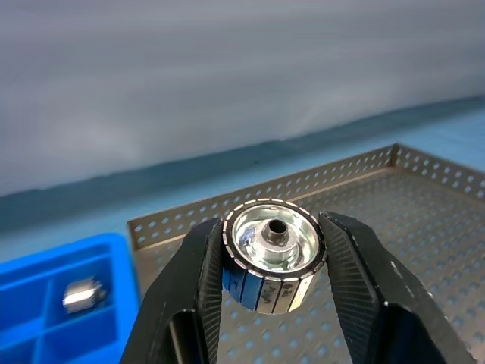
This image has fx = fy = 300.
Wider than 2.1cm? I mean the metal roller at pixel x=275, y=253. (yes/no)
Yes

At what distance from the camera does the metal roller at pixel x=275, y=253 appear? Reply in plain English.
The metal roller at pixel x=275, y=253 is at a depth of 8.9cm.

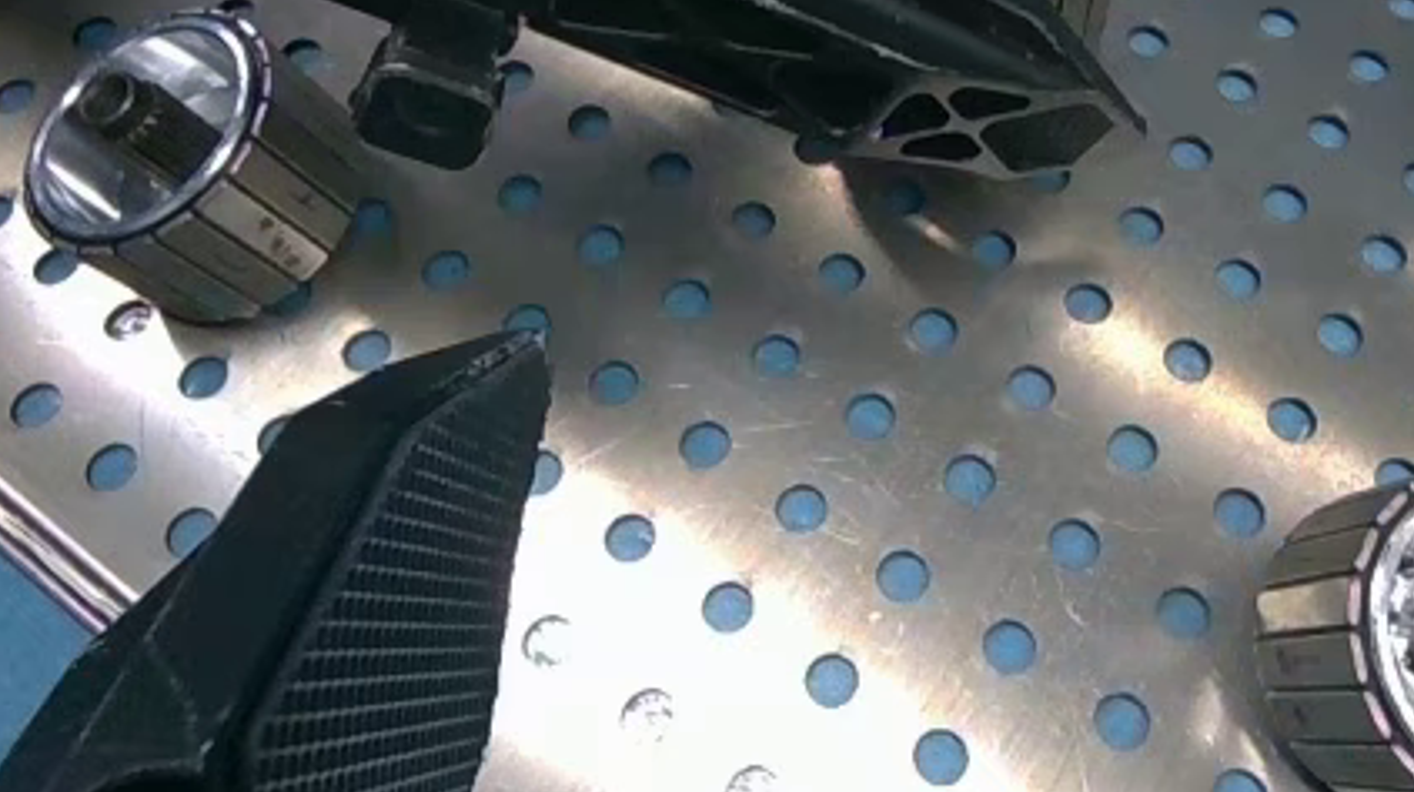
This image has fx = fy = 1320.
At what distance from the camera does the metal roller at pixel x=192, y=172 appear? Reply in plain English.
The metal roller at pixel x=192, y=172 is at a depth of 17.3cm.

